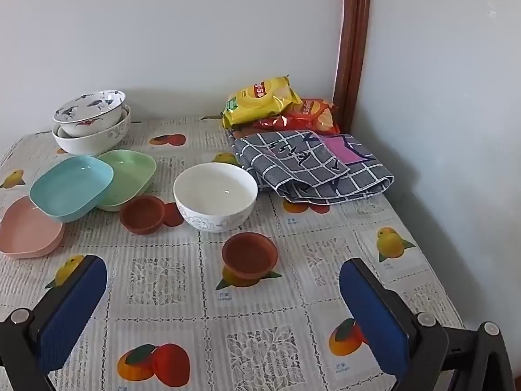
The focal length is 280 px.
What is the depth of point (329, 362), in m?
0.247
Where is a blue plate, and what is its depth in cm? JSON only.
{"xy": [66, 193], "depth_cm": 42.2}
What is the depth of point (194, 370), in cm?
24.7
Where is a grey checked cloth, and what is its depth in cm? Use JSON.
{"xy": [303, 165], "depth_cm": 49.7}
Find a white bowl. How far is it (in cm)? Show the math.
Location: (216, 195)
Edges: (175, 197), (256, 197)
Span in pixels = 256 − 175 = 81 px
Real span ≈ 11.8 cm
Depth = focal length × real span / span in pixels = 280 × 11.8 / 81 = 40.8 cm
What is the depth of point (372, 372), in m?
0.228
